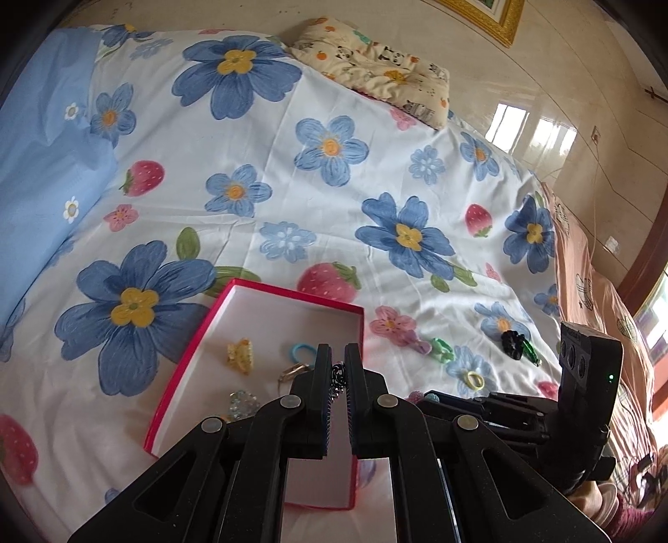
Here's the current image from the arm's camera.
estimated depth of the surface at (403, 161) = 619 millimetres
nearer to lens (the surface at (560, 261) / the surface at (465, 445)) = the surface at (465, 445)
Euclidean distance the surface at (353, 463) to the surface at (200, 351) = 238 millimetres
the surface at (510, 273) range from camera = 754 millimetres
